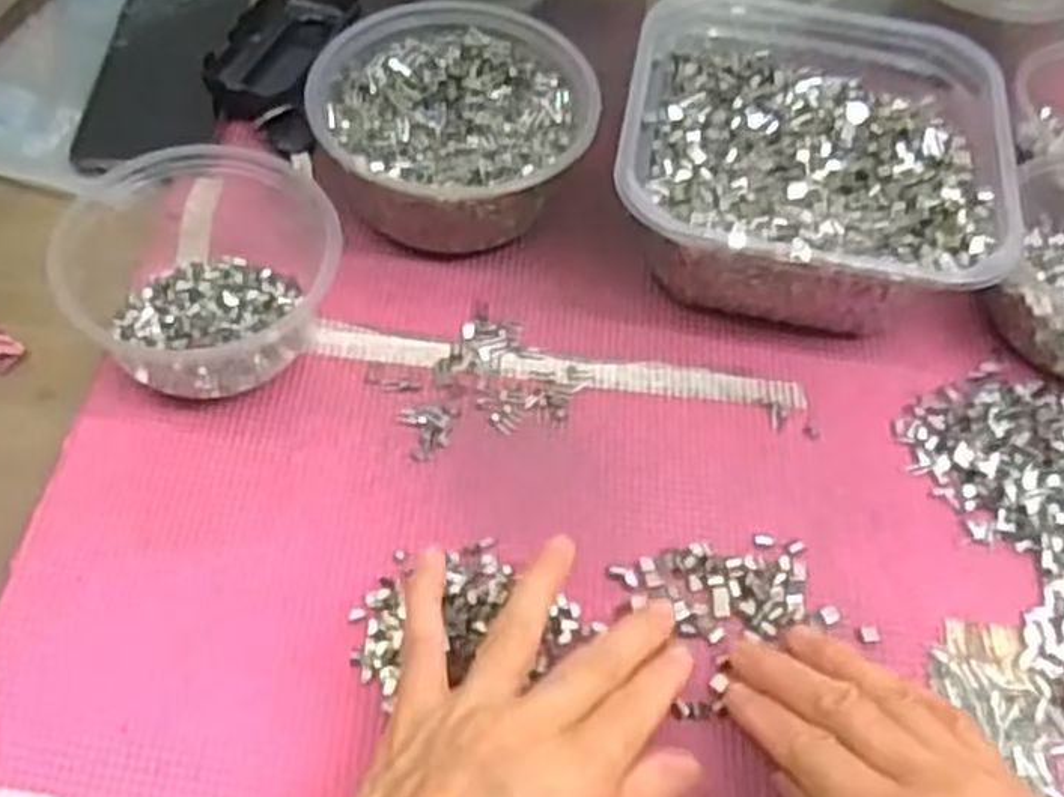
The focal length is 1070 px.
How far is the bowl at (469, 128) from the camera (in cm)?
53.1
